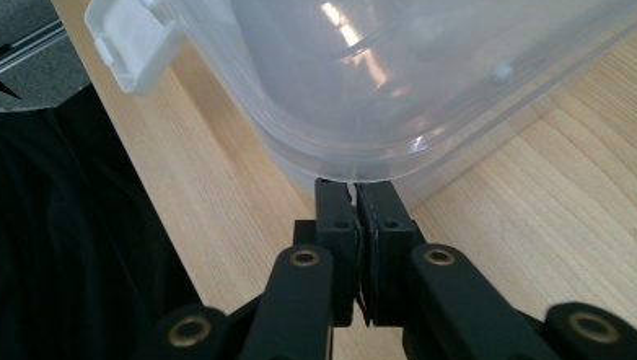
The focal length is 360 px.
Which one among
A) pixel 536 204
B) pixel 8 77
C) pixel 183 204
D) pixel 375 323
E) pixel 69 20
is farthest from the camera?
pixel 8 77

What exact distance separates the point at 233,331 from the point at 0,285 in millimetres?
230

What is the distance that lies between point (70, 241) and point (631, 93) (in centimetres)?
37.5

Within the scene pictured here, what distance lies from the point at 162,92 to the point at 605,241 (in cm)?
29.5

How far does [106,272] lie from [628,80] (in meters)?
0.362

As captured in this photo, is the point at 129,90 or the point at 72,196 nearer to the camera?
the point at 129,90

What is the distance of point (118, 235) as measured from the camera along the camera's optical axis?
0.265 m

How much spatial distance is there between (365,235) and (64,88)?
4.454 feet

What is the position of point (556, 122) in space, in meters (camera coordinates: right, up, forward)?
(0.145, 0.035, 0.214)

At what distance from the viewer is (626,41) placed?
22.4 cm

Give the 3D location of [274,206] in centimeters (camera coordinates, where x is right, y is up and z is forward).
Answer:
(-2.7, -1.6, 22.0)

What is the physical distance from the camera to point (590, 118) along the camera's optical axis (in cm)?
21.2

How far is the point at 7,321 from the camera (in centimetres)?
20.2

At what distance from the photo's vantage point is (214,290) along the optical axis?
0.209 metres

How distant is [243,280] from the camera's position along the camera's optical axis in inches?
8.19

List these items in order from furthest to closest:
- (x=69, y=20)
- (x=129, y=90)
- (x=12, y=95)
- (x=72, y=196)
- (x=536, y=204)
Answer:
1. (x=12, y=95)
2. (x=69, y=20)
3. (x=72, y=196)
4. (x=536, y=204)
5. (x=129, y=90)

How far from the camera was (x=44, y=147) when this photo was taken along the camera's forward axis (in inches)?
11.52

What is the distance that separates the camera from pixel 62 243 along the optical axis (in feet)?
0.791

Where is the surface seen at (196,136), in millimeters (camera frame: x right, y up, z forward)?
(-84, 30, 243)

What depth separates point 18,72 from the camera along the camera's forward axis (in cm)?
116.4

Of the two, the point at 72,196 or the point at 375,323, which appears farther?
the point at 72,196

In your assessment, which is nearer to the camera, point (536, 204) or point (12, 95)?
point (536, 204)

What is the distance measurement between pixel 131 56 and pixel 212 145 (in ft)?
0.238
